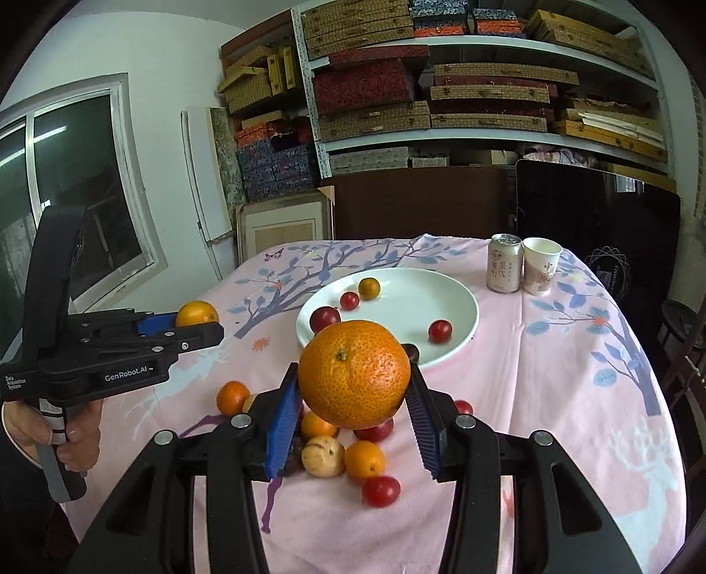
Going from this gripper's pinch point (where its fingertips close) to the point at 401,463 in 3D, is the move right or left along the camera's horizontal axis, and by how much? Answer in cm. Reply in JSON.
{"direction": "right", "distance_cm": 4.1}

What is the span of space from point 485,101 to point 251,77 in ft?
4.164

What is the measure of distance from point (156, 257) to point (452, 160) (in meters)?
1.589

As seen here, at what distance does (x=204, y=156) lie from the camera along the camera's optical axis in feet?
4.026

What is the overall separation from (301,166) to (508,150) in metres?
1.078

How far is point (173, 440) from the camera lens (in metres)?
0.061

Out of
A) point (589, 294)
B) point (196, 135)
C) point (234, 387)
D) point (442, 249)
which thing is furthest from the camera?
point (196, 135)

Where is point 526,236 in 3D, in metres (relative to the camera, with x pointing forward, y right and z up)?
(0.942, 0.708, 0.269)

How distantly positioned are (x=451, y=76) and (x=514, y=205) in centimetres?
63.8

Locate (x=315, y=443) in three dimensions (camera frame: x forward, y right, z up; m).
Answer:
(0.211, -0.034, -0.122)

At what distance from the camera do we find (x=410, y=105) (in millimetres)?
938

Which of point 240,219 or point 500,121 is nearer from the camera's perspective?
point 500,121

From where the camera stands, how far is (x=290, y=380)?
0.333 ft

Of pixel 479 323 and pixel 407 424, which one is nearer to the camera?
pixel 407 424

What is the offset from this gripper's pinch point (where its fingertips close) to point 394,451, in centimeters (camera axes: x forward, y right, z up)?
(9.9, 3.6, -10.5)

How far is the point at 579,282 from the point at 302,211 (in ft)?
4.055

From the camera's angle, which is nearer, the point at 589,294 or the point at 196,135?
the point at 589,294

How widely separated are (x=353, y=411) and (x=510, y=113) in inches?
51.39

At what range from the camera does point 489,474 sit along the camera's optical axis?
0.167 ft

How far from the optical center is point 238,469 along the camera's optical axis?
5.5 centimetres

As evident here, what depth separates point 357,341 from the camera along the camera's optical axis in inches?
3.99

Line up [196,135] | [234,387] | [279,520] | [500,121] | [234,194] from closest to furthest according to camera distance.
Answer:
[279,520]
[234,387]
[500,121]
[196,135]
[234,194]

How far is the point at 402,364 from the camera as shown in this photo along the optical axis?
10.3cm

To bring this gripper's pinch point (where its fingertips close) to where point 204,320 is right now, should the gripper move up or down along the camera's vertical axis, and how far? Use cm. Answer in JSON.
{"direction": "up", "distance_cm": 2.2}

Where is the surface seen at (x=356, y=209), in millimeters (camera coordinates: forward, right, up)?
(1265, 7, 440)

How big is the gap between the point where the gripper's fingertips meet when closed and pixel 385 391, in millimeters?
36

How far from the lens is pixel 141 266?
109.0 centimetres
